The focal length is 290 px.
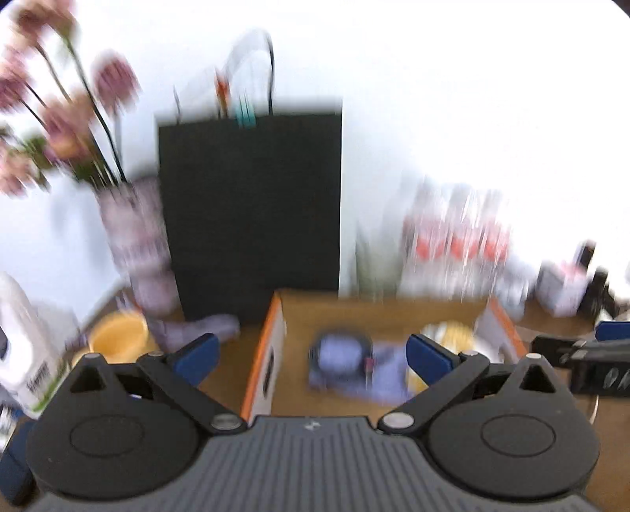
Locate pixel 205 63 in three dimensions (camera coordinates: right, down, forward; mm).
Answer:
(-174, -323, 370)

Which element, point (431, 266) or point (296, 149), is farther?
point (431, 266)

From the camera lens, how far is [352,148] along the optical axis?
1.420ft

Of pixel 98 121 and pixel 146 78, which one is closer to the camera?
pixel 98 121

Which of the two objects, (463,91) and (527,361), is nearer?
(527,361)

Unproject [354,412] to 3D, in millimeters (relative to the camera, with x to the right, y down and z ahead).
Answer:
(50, 184, 329)

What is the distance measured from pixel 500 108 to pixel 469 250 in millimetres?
252

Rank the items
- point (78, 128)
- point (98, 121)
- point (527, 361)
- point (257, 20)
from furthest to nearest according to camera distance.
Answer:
point (257, 20)
point (98, 121)
point (78, 128)
point (527, 361)

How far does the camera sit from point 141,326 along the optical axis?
35.1cm

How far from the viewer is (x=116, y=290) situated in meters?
0.548

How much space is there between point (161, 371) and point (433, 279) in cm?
46.5

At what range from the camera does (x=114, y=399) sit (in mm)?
57

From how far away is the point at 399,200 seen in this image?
46.9 cm

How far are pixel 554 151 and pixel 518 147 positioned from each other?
93 mm

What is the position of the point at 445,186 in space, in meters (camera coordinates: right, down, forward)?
(0.219, -0.127, 0.442)

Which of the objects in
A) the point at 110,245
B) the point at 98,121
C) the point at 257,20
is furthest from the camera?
the point at 110,245

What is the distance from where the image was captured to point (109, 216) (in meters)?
0.383

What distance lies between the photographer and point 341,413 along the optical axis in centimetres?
33.0

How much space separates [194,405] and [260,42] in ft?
1.549

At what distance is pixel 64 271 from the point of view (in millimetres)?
616

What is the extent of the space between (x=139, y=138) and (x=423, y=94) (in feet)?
1.614

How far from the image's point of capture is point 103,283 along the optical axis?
62.0cm

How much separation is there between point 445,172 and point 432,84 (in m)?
0.148
